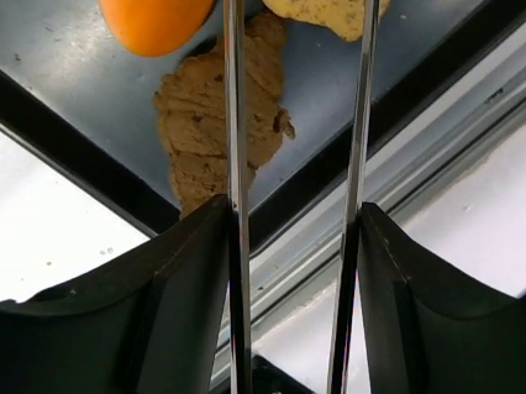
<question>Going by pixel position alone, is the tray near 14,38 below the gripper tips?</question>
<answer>No.</answer>
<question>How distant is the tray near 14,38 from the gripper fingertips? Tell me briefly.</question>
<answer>Close to 0.201 m.</answer>
